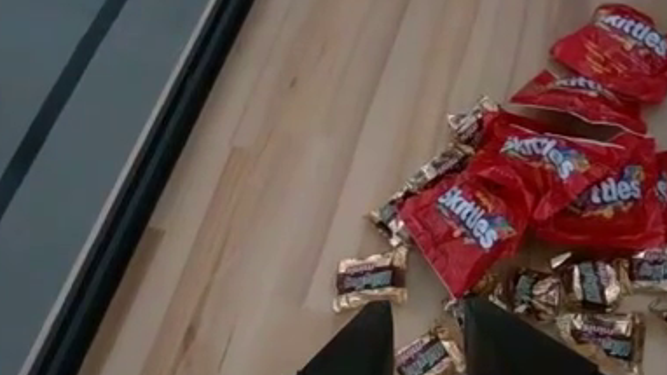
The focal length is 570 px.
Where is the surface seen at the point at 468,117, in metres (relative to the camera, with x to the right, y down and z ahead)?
(0.092, -0.047, 0.381)

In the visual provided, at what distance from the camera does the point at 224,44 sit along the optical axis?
1.555 ft

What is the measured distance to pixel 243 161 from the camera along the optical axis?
1.394 ft

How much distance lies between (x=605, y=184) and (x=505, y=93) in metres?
0.119

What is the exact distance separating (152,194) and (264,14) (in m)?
0.180

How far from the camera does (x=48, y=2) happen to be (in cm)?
189.0

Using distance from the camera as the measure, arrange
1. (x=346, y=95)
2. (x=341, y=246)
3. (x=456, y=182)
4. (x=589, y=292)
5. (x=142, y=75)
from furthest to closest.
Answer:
(x=142, y=75) → (x=346, y=95) → (x=341, y=246) → (x=456, y=182) → (x=589, y=292)

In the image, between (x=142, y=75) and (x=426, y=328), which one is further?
(x=142, y=75)

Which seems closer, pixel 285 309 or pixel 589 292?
pixel 589 292

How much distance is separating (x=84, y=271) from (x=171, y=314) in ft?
0.219

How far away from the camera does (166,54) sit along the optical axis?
1.672 meters

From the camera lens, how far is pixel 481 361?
8.8 centimetres

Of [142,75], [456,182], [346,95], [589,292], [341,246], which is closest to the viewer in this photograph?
[589,292]

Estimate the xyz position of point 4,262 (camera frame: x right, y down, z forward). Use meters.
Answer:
(-0.833, 0.193, 1.469)

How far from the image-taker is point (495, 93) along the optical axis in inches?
16.03

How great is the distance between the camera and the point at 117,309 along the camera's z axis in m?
0.390

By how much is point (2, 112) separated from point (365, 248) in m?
1.675

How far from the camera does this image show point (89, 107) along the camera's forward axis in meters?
1.647

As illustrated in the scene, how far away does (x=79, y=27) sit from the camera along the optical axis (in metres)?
1.808

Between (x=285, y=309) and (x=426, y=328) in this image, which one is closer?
(x=426, y=328)

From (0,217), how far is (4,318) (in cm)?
28.8

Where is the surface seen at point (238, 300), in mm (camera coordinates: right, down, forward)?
(-63, 75, 374)

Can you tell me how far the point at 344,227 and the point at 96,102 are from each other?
1455 millimetres
